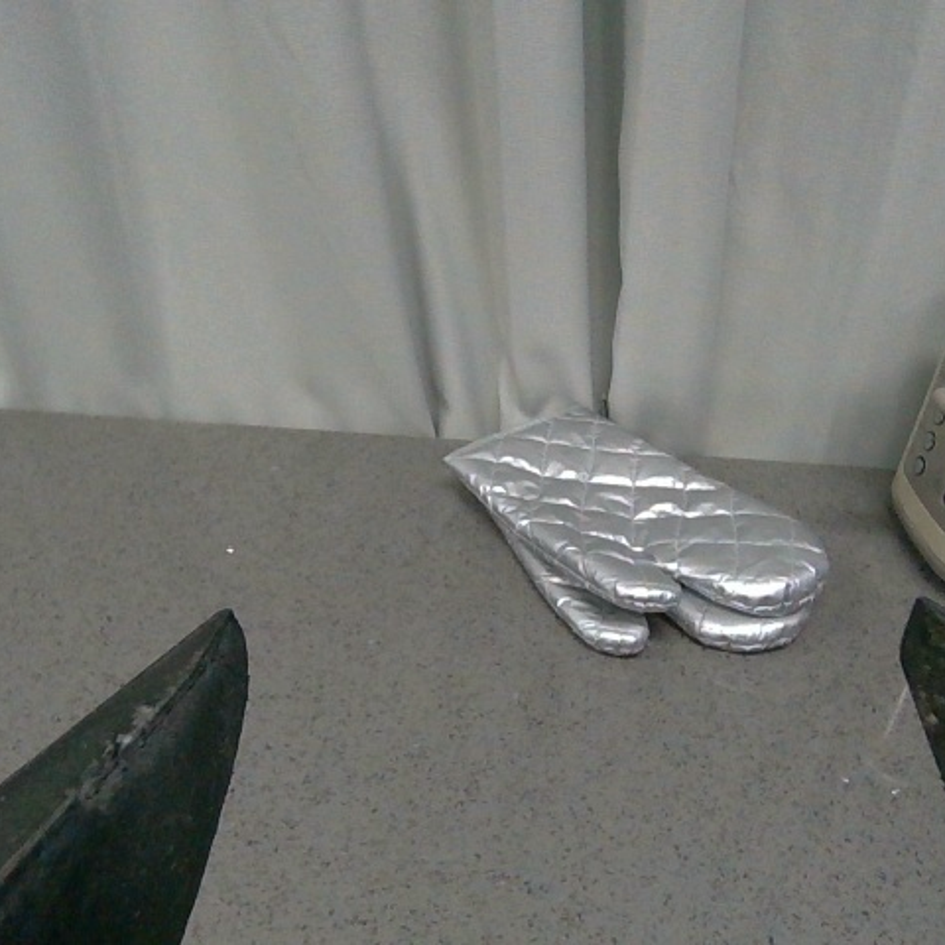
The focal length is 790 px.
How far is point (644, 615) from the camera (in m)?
0.526
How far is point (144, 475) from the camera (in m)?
0.646
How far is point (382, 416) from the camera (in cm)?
70.9
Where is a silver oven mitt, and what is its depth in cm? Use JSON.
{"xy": [617, 516], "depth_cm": 55.9}
